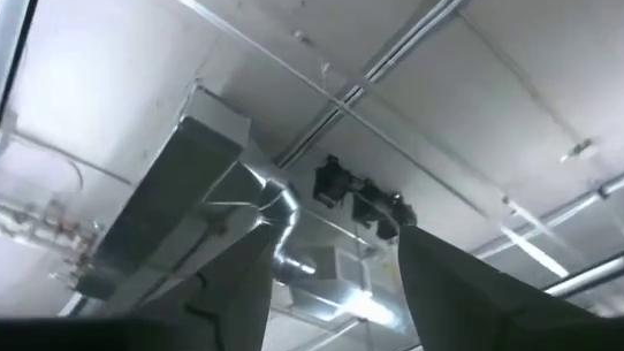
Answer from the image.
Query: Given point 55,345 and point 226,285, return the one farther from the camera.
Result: Point 226,285 is further away.
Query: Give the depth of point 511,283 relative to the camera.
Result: 70 millimetres, roughly.
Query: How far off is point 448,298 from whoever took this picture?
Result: The depth is 77 millimetres.
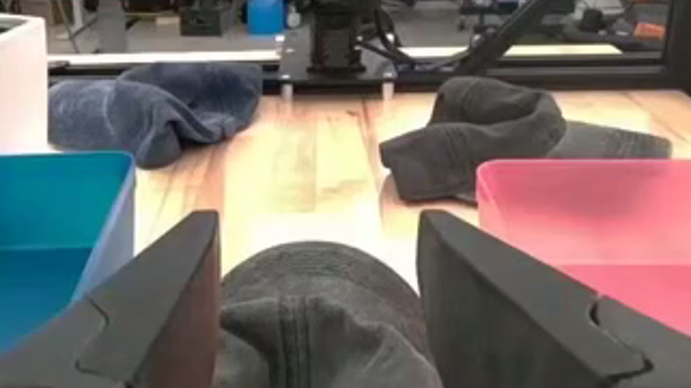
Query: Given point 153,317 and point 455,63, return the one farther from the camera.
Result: Point 455,63 is further away.
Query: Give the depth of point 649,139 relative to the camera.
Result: 575 millimetres, roughly.
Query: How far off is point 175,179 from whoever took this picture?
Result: The depth is 578 millimetres.
